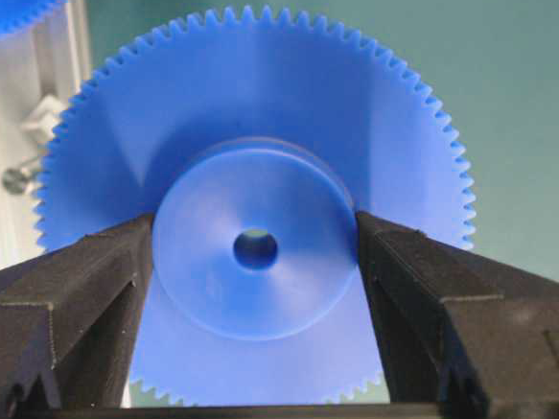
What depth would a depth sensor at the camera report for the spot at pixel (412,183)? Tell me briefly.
167 millimeters from the camera.
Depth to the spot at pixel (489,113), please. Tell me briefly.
Somewhere near 331 millimeters.
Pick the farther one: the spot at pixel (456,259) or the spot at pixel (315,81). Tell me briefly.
I think the spot at pixel (315,81).
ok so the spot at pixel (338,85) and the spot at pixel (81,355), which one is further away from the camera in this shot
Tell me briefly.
The spot at pixel (338,85).
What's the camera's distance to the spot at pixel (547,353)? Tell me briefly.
88 millimeters.
